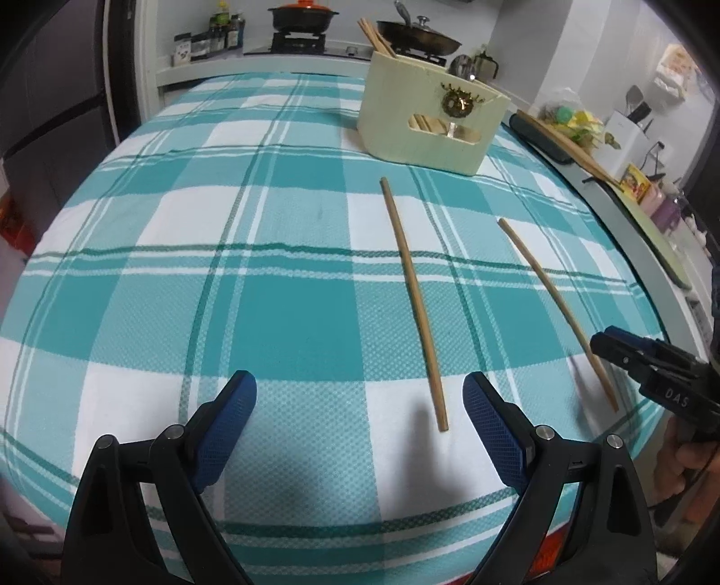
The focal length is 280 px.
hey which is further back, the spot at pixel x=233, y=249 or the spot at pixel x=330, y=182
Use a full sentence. In terms of distance to the camera, between the spot at pixel x=233, y=249 and the spot at pixel x=330, y=182 the larger belongs to the spot at pixel x=330, y=182.
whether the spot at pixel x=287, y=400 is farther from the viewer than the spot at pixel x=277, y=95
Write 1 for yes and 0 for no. 0
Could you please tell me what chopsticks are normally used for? Picking up and eating food.
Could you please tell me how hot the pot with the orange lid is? I'm sorry, but I can't tell the pot's temperature from a photo.
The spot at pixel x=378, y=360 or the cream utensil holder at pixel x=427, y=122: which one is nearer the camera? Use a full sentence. The nearer to the camera, of the spot at pixel x=378, y=360 and the cream utensil holder at pixel x=427, y=122, is the spot at pixel x=378, y=360.
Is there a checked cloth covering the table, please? Yes, there is.
